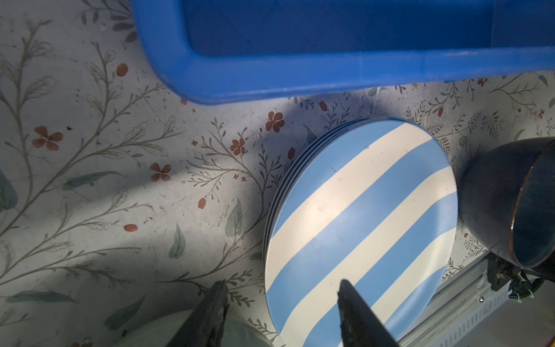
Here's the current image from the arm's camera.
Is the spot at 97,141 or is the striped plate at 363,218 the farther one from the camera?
striped plate at 363,218
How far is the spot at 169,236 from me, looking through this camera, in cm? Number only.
16.2
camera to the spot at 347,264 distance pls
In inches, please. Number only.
7.1
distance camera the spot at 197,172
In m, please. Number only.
0.161
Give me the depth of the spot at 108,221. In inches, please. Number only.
5.8
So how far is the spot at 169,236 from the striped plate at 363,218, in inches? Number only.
6.2
